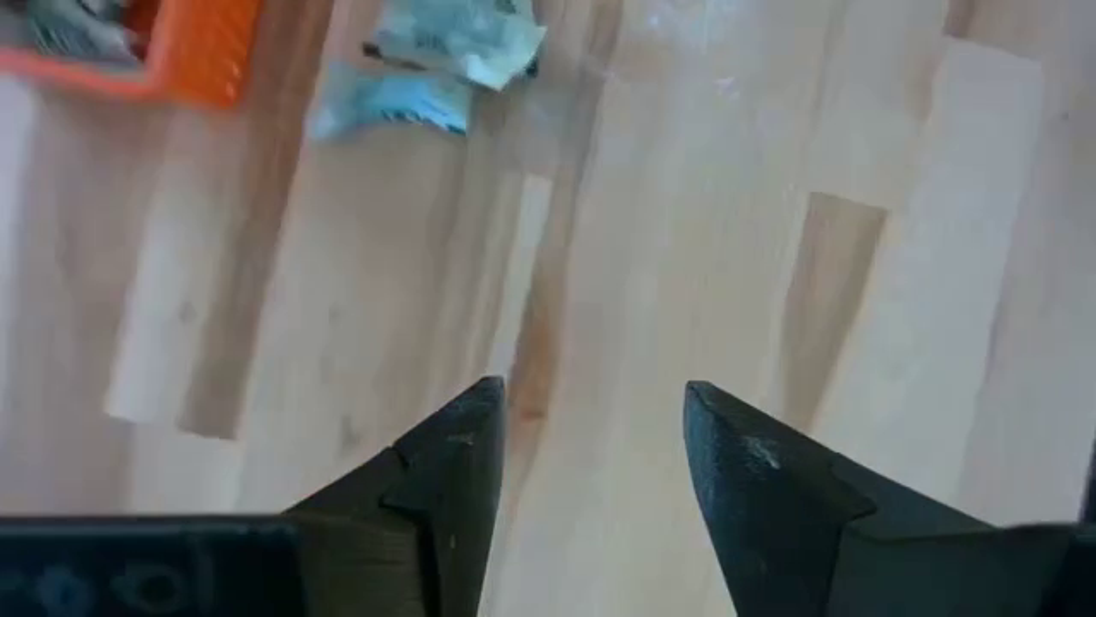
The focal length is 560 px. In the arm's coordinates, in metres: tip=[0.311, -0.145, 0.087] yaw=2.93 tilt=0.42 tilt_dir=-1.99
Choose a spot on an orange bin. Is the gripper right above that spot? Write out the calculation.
Orange bin: pixel (199, 31)
Where the gripper would land: (560, 384)
Offset right in the picture ≈ -0.110 m
Offset up in the picture ≈ 0.106 m
Picture right, in the arm's axes = (cos(yaw), sin(yaw)) = (cos(2.93), sin(2.93)) = (-0.978, 0.210)
Picture up, in the arm's axes = (-sin(yaw), cos(yaw)) = (-0.210, -0.978)
Move = offset right * picture right + offset up * picture up = -0.110 * (-0.978, 0.210) + 0.106 * (-0.210, -0.978) = (0.085, -0.127) m
Goal = tip + move = (0.311, -0.145) + (0.085, -0.127) = (0.396, -0.272) m
Length of the move = sqrt(0.085^2 + (-0.127)^2) = 0.153 m
Lined up (within 0.02 m)? 0.153 >= 0.02, so no
